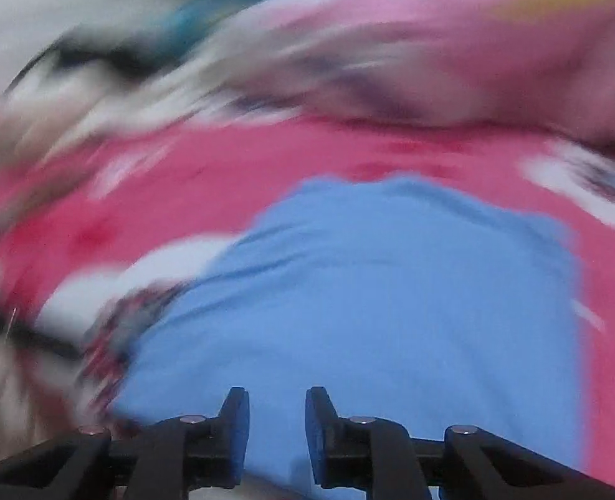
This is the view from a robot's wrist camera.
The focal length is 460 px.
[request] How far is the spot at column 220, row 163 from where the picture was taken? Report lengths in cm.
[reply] Roughly 52.5 centimetres.
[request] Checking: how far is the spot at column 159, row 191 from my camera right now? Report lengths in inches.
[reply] Somewhere near 18.2 inches.
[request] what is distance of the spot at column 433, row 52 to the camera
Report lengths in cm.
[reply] Around 52.3 centimetres.
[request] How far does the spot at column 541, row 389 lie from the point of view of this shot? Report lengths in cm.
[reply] 20.2 centimetres from the camera.
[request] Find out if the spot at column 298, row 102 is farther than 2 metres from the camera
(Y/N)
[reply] N
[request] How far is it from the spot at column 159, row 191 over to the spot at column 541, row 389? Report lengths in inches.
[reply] They're about 15.4 inches apart.
